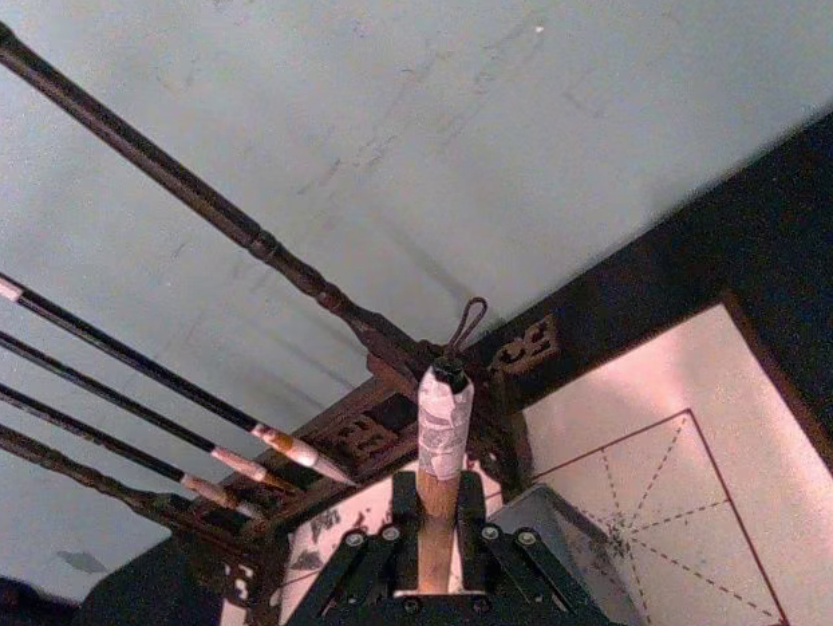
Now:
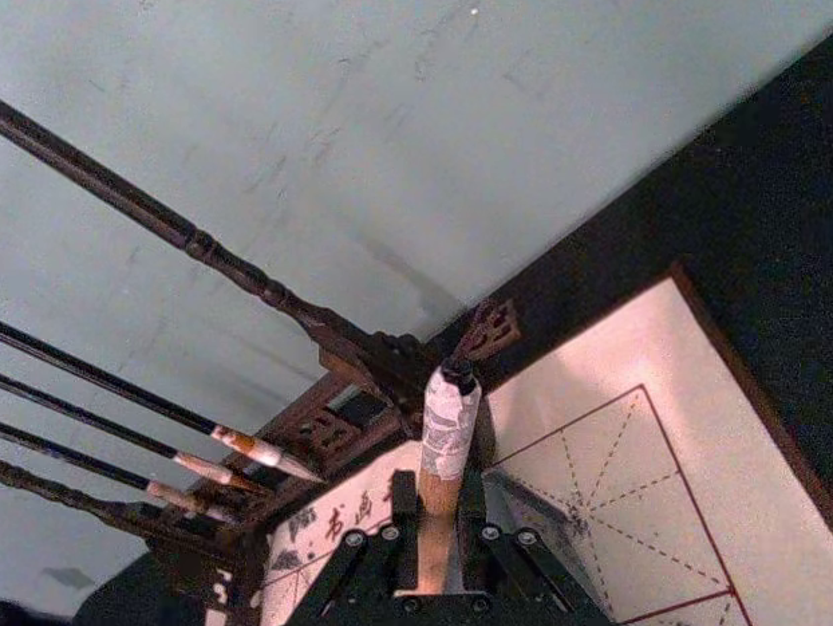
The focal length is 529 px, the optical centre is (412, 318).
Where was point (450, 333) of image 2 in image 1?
[485, 344]
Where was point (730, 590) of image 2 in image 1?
[783, 624]
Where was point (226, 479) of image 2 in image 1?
[260, 476]
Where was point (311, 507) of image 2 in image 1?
[335, 509]
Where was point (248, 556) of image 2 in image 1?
[269, 555]
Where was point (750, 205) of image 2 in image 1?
[807, 236]
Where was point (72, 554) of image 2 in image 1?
[87, 539]
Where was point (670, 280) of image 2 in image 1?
[720, 306]
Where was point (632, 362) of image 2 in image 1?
[679, 386]
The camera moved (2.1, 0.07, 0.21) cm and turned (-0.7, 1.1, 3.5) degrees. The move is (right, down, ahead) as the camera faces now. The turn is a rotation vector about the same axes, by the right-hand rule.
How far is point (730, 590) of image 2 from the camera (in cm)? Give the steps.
Same point in image 1: (783, 624)
Lens distortion: small
Corrected for the turn = (783, 624) rotated by (0.7, -1.1, -3.5) degrees = (783, 589)
Shift in x = 783 - 730 = 53 px
Pixels from centre = 783 - 412 = 371 px
Depth = (focal length * move right - pixels from centre * move ahead) / shift = (529 * 2.1 - 371 * 0.21) / 53 = (1110.9 - 77.91) / 53 = 1032.99 / 53 = 19.5 cm
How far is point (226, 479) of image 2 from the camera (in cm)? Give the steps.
Same point in image 1: (260, 476)
Lens distortion: small
Corrected for the turn = (260, 476) rotated by (0.7, -1.1, -3.5) degrees = (259, 479)
Shift in x = 259 - 226 = 33 px
Pixels from centre = 259 - 412 = -153 px
Depth = (focal length * move right - pixels from centre * move ahead) / shift = (529 * 2.1 - (-153) * 0.21) / 33 = (1110.9 - (-32.13)) / 33 = 1143.03 / 33 = 34.6 cm
